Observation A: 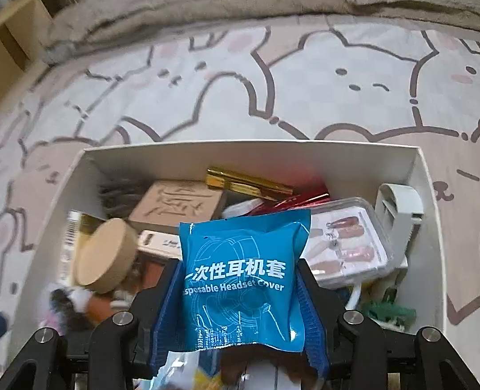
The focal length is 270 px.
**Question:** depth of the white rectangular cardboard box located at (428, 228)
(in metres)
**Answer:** about 0.145 m

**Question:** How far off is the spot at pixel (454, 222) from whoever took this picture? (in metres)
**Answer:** about 0.230 m

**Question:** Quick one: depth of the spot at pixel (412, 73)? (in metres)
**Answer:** about 0.354 m

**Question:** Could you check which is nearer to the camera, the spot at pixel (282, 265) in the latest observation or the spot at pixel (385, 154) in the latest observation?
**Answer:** the spot at pixel (282, 265) in the latest observation

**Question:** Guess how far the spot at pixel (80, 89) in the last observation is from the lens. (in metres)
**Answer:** about 0.558 m

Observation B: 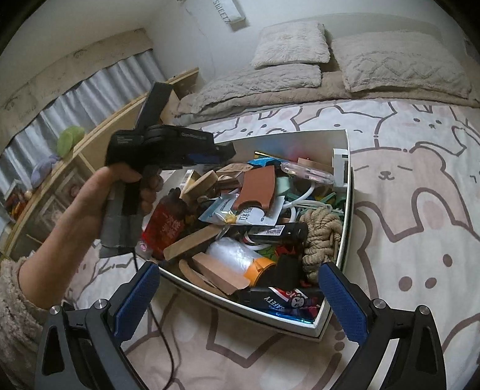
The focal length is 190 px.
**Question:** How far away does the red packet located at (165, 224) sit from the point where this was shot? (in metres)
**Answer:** about 0.250 m

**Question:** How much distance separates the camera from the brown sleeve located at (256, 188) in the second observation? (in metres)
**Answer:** about 0.240 m

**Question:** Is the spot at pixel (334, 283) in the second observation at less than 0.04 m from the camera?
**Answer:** no

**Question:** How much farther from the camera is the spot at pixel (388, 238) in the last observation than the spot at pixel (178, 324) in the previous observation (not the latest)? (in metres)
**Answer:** 0.107 m

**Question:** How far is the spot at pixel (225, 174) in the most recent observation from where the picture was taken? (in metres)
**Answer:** about 0.327 m

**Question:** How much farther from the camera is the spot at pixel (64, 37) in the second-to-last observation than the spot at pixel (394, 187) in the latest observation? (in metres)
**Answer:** 0.380 m

